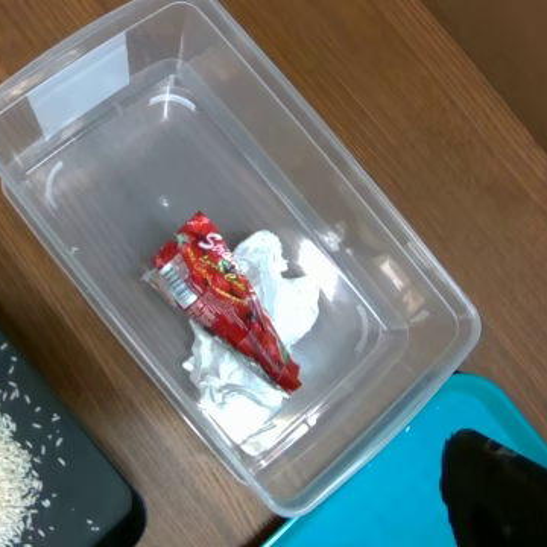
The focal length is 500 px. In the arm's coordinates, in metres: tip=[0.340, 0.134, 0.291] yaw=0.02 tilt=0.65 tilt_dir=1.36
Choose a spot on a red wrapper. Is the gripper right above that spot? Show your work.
Red wrapper: at (199, 278)
Where the gripper would land: (142, 384)
Offset right in the image ≈ 0.033 m
Offset up in the image ≈ 0.073 m
Image right, in the arm's axes = (cos(yaw), sin(yaw)) = (cos(0.02), sin(0.02)) = (1.000, 0.020)
Image up, in the arm's axes = (-sin(yaw), cos(yaw)) = (-0.020, 1.000)
Move = offset right × image right + offset up × image up = 0.033 × (1.000, 0.020) + 0.073 × (-0.020, 1.000) = (0.032, 0.074) m
Target = tip + move = (0.340, 0.134) + (0.032, 0.074) = (0.372, 0.208) m
Length of the move = √(0.032² + 0.074²) = 0.081 m
Lined up (within 0.02 m)? 0.081 ≥ 0.02, so no
